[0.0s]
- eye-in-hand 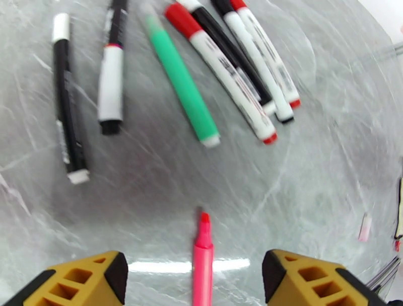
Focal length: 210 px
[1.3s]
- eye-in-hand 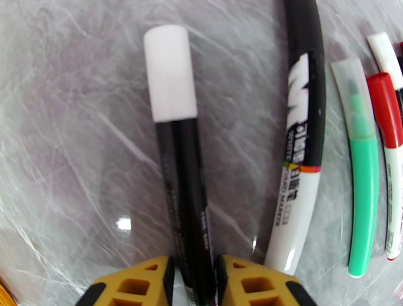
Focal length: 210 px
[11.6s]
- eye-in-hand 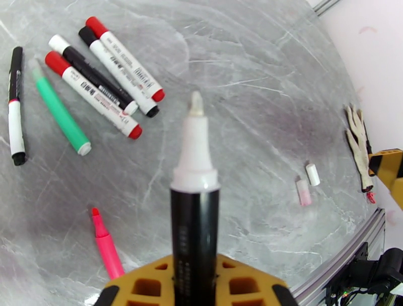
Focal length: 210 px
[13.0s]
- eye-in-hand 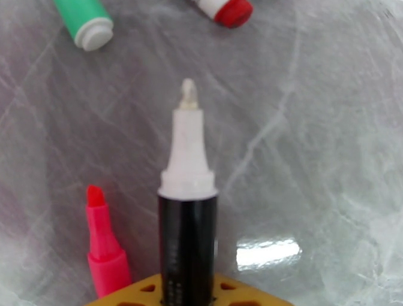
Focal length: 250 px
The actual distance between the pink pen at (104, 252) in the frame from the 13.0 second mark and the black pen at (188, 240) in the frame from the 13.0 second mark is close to 43 mm.
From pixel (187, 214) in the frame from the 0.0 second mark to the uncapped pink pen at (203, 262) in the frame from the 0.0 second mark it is 40 mm.
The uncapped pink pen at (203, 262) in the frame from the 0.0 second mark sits 147 mm from the camera.
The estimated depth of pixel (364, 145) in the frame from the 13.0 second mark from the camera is 101 mm.
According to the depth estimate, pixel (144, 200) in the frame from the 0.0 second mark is 148 mm from the camera.
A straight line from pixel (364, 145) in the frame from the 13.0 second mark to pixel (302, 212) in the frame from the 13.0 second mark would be 46 mm long.
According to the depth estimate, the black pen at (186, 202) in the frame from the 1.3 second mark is 71 mm from the camera.
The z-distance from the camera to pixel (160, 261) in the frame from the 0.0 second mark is 150 mm.
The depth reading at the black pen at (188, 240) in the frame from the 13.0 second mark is 54 mm.
